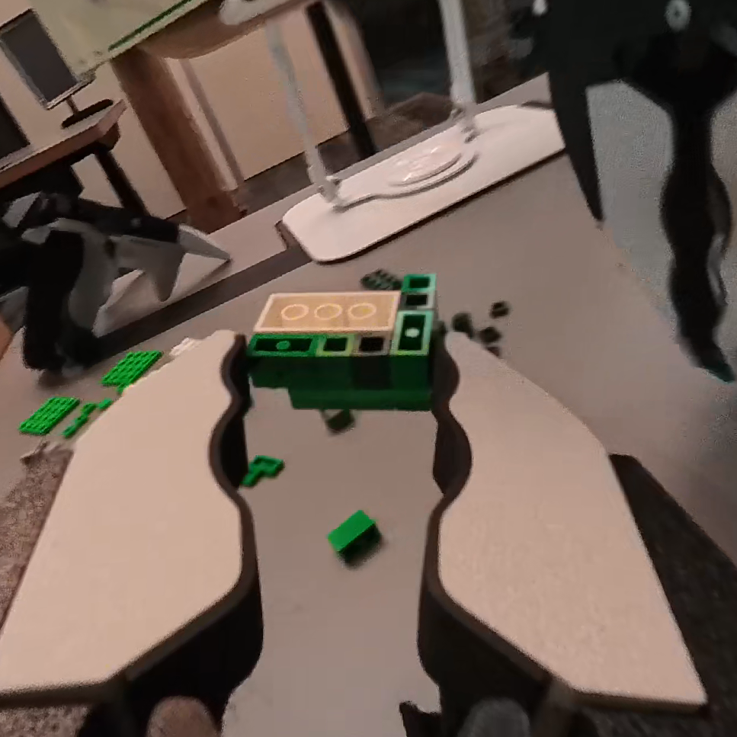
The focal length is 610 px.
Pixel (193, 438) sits 93 millimeters from the camera.
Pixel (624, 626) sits 69 millimeters from the camera.
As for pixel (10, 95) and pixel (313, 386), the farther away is pixel (10, 95).
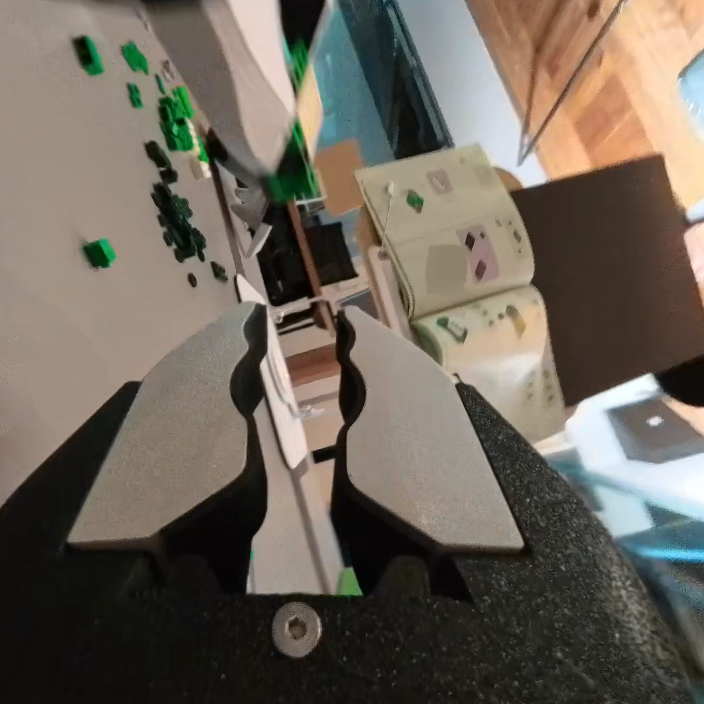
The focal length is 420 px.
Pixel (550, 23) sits 3975 millimeters from the camera.
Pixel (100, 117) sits 213 millimeters from the camera.
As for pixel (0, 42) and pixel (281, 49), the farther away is pixel (0, 42).
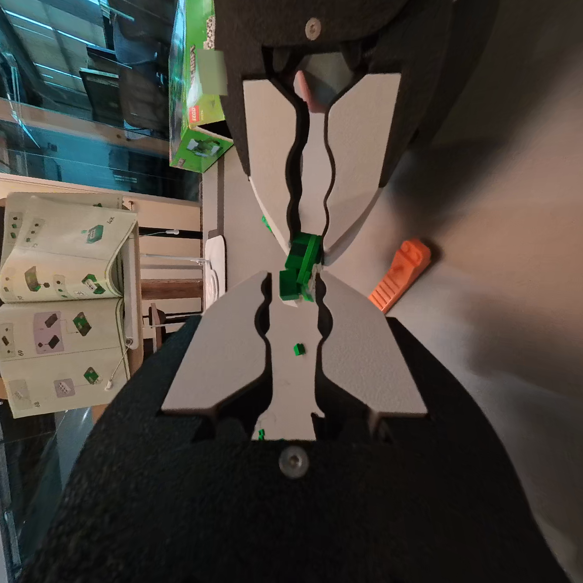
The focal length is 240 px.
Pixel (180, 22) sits 396 millimeters from the camera.
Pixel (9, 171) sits 2976 millimeters from the camera.
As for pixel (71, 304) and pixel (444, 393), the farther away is pixel (71, 304).
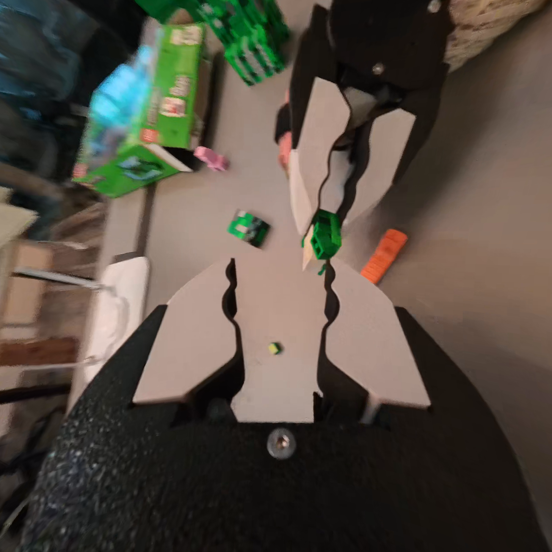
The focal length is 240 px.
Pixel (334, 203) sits 250 millimeters from the camera.
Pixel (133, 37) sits 932 millimeters from the camera.
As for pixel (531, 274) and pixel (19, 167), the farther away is pixel (19, 167).
